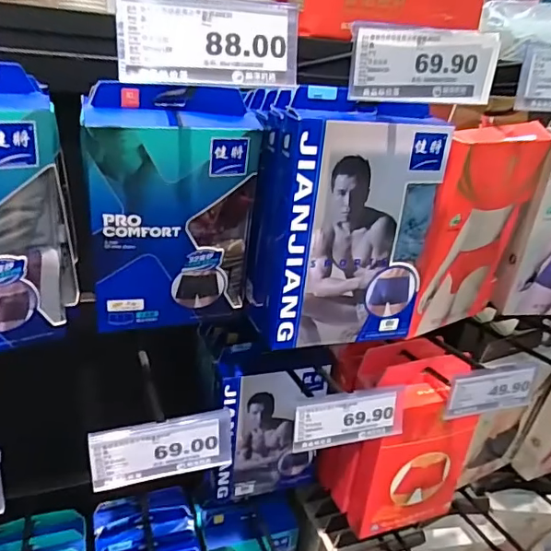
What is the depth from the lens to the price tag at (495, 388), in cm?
48.1
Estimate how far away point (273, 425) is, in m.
0.61
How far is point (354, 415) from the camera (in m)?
0.43
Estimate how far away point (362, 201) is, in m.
0.41
